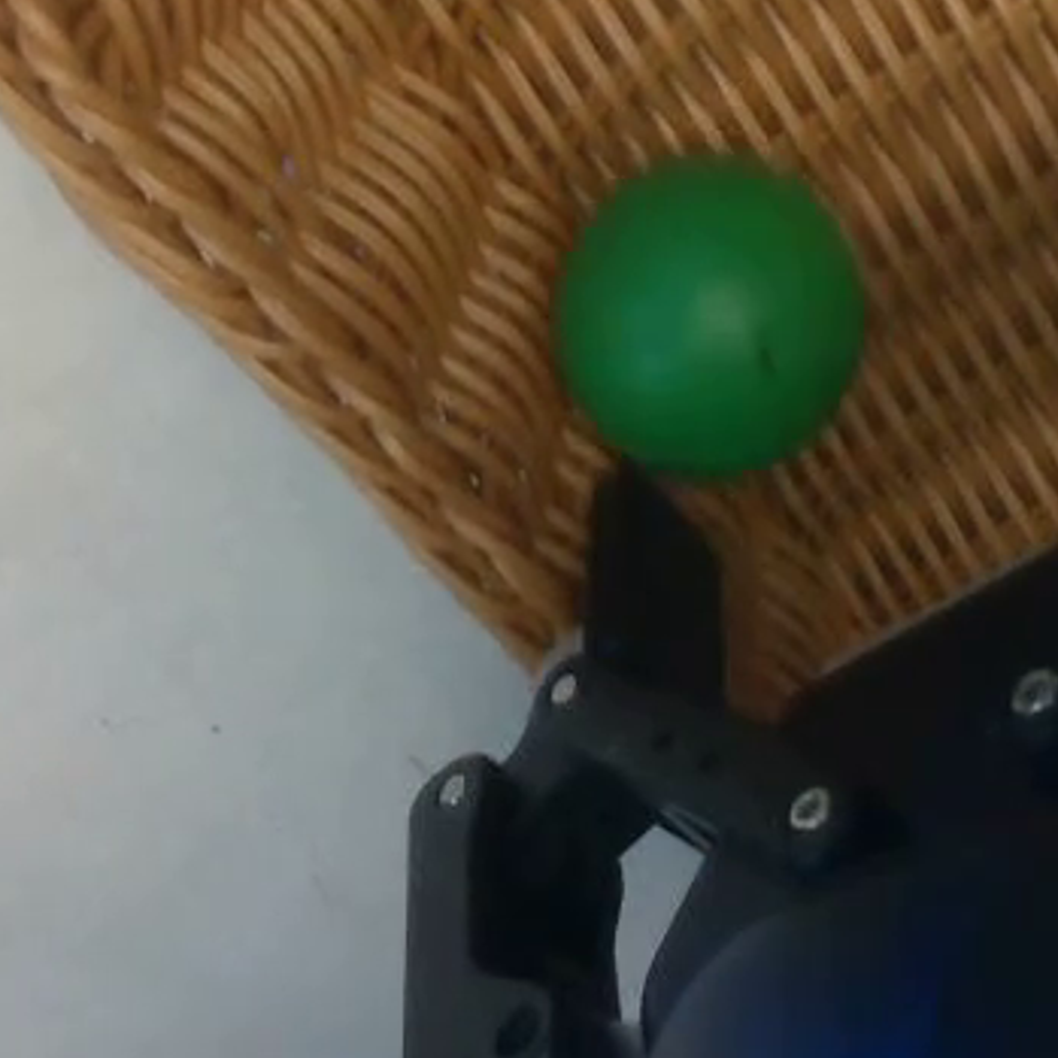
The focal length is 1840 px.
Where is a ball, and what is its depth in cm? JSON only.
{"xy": [713, 313], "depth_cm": 25.1}
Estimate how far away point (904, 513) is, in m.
0.309
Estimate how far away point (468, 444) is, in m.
0.247
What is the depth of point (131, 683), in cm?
34.1
